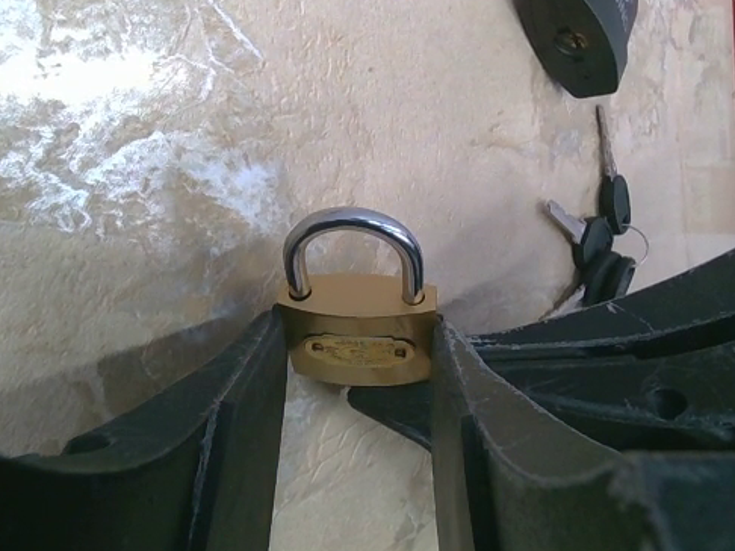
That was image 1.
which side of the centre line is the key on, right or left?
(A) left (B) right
(B)

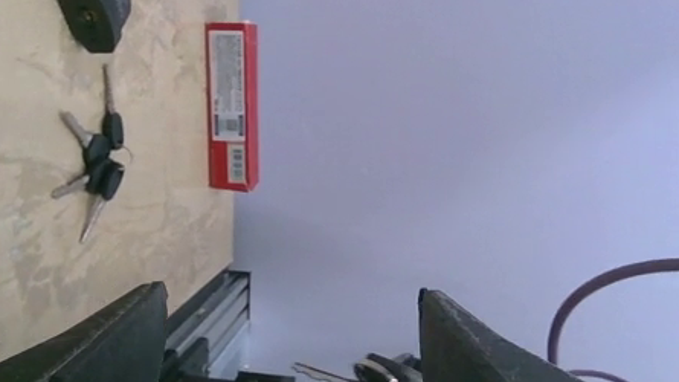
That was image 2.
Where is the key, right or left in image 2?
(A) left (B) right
(A)

